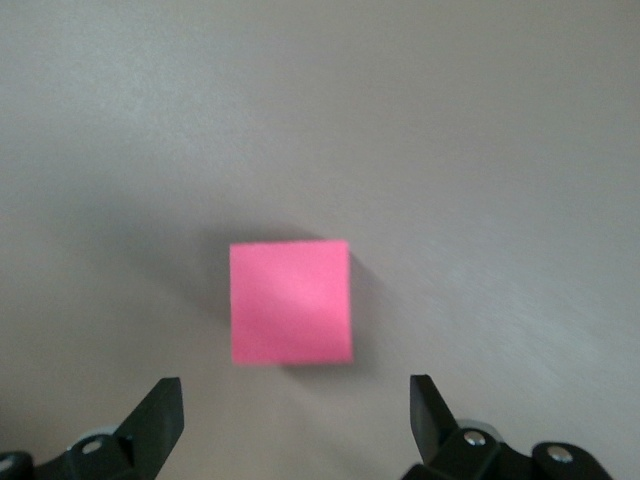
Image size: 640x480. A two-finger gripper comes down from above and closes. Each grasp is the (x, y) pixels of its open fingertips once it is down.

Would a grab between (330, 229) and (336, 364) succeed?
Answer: Yes

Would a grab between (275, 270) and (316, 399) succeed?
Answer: No

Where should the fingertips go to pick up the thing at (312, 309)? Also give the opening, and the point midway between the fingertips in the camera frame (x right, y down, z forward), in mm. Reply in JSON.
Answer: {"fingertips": [[224, 298], [366, 295]], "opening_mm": 82, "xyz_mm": [-16, 32, 223]}

